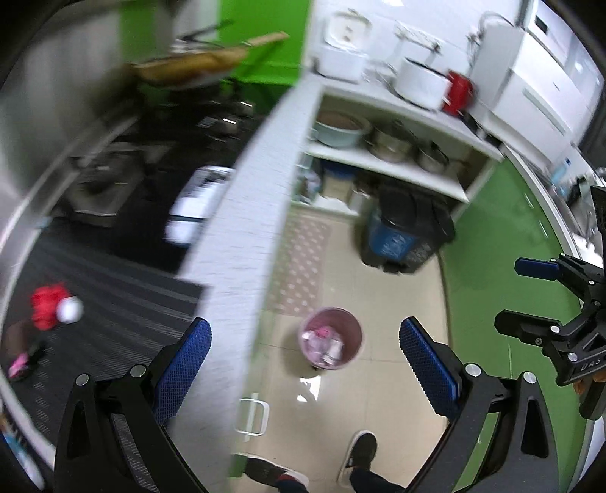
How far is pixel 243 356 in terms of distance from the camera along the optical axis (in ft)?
0.661

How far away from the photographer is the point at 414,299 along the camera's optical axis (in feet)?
3.748

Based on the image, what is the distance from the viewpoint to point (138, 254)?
0.775ft

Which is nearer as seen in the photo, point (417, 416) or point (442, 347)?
point (442, 347)

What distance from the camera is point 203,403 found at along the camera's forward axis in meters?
0.169

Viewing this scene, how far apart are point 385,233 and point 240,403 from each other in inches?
37.47

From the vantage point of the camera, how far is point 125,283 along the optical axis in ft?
0.708

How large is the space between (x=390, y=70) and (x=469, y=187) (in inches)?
29.39

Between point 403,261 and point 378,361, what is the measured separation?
1.702 ft

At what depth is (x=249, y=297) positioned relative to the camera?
235mm

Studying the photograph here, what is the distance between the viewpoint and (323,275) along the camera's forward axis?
1.162m

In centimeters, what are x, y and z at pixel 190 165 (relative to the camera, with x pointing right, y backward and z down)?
(-18.9, -33.0, -15.2)

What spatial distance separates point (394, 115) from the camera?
1.002 meters

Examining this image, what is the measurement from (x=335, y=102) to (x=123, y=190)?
1150mm

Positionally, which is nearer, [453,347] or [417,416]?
[417,416]

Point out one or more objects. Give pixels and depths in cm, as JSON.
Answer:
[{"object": "beige tile floor", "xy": [398, 296], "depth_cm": 114.5}, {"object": "pink trash bin", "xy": [330, 338], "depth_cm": 87.1}, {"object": "dotted floor mat", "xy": [303, 262], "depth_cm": 118.8}]

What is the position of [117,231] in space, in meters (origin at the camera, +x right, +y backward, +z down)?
(-0.263, -0.247, -0.036)

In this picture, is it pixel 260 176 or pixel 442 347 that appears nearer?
pixel 442 347
